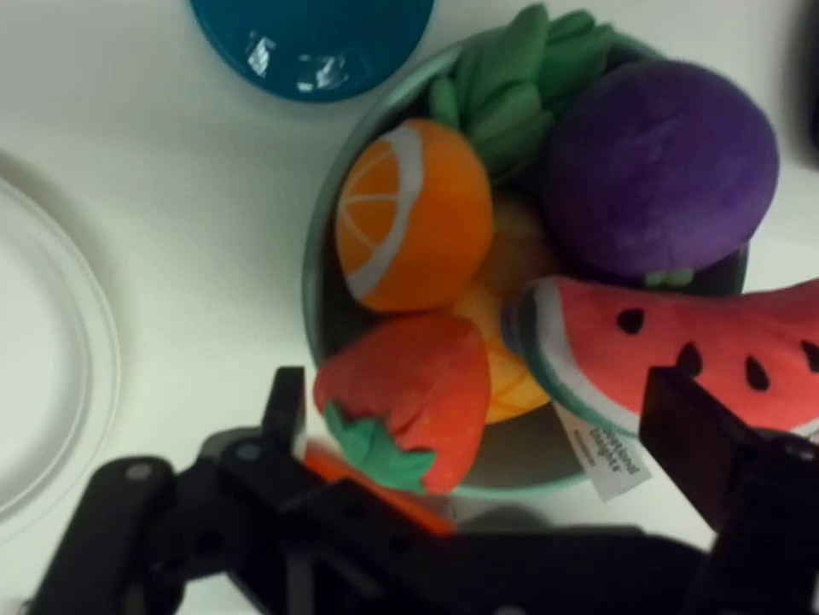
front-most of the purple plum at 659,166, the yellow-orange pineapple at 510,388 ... The purple plum
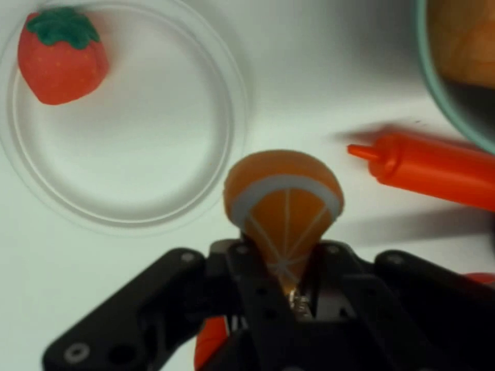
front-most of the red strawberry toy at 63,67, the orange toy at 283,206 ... The orange toy
